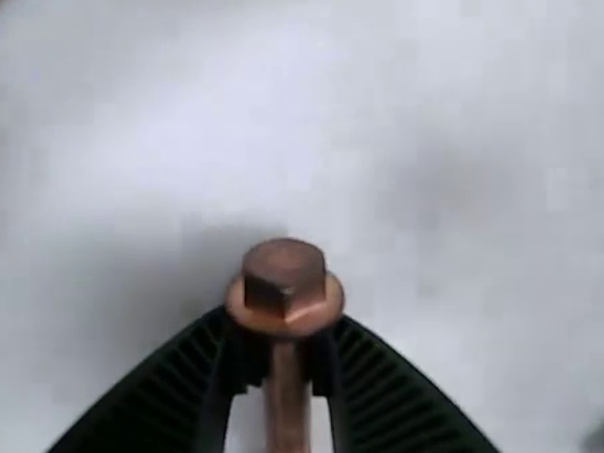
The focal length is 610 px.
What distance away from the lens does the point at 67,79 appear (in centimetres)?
11.4

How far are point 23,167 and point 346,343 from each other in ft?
0.24

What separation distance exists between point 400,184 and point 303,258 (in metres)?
0.03

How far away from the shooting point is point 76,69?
0.373 feet

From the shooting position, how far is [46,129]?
11.9 cm

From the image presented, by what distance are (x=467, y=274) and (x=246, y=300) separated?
49 millimetres

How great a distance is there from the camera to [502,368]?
0.14 meters

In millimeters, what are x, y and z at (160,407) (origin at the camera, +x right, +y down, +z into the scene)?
(-23, 29, 98)

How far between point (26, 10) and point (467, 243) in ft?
0.32

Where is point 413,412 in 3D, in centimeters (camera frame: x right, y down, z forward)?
(1.8, 3.0, 9.9)

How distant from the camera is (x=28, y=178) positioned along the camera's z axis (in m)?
0.12

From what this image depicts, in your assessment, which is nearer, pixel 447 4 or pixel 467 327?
pixel 447 4

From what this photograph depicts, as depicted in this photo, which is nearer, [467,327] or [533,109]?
[533,109]

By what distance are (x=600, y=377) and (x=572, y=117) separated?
2.58 inches

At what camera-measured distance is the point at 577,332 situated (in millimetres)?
138

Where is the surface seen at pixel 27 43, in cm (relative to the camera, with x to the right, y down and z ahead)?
(-5.0, -3.3, 11.2)

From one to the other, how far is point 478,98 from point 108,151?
72 mm

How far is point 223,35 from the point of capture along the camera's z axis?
0.11m

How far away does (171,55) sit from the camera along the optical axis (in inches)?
4.42

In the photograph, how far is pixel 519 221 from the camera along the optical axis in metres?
0.13

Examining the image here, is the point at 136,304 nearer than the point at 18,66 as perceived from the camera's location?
No
